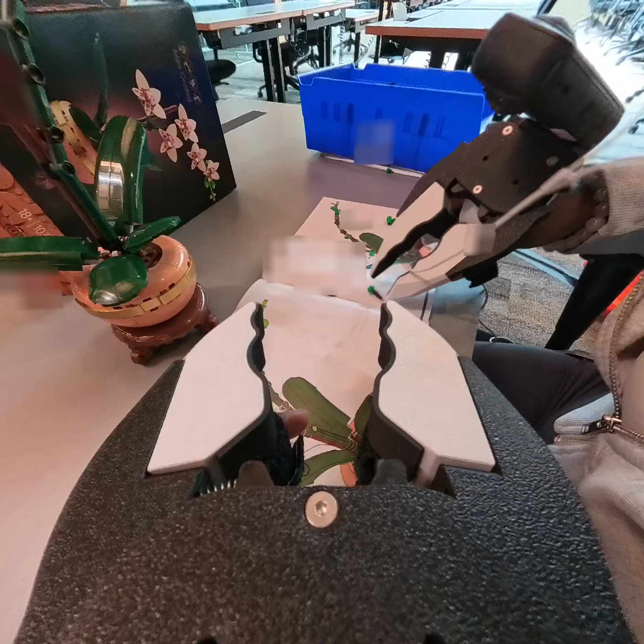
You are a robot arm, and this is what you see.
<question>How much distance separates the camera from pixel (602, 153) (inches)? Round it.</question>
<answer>Approx. 83 in</answer>
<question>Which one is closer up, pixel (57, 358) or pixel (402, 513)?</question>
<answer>Pixel (402, 513)</answer>
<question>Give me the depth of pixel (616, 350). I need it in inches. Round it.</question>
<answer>Approx. 7 in</answer>
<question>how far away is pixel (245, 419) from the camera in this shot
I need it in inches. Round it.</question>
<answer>Approx. 3 in</answer>
